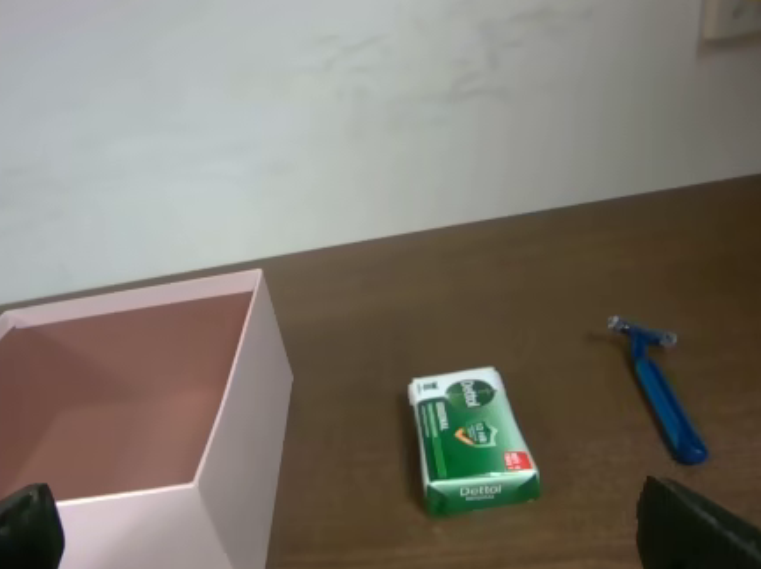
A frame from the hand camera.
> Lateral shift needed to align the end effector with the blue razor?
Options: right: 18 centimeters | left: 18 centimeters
right: 18 centimeters
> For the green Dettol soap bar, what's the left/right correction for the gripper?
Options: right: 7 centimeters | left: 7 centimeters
right: 7 centimeters
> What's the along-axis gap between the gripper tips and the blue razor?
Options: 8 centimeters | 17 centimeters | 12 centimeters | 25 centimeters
17 centimeters
